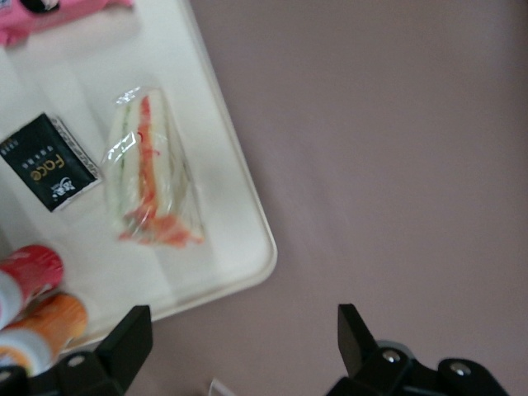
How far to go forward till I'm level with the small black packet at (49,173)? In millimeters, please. Looks like 129 mm.
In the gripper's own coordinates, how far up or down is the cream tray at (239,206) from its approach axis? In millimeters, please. It's 23 mm up in the gripper's frame.
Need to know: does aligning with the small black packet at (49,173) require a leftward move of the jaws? yes
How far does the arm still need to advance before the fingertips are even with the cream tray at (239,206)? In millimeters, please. Around 172 mm to go.
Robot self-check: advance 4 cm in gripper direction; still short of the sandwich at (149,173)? yes
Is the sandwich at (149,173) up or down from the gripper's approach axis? You'd move up.
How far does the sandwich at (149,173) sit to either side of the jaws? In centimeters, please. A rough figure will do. From here, 8 cm to the left.
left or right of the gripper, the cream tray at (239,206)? Left, as far as I can tell.
